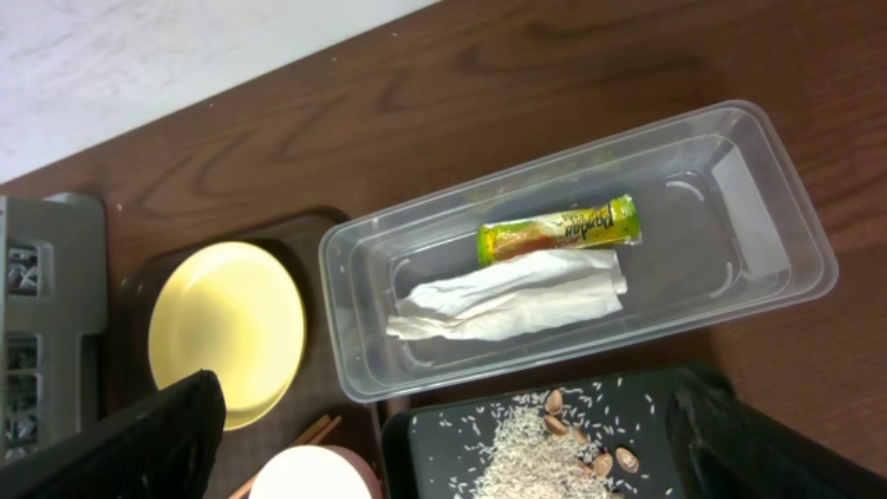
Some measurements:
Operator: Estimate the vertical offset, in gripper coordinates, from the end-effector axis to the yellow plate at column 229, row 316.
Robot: down by 191 millimeters
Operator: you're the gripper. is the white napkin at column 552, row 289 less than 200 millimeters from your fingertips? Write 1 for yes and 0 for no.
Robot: 0
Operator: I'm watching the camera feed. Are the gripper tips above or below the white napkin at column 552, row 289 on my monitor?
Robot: below
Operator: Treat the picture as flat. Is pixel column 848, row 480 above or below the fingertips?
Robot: below
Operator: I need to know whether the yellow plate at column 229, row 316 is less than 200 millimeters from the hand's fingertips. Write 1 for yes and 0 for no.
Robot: 0
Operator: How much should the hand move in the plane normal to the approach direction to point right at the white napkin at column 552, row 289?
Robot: right by 88 millimeters / down by 107 millimeters
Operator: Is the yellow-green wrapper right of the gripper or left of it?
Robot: right
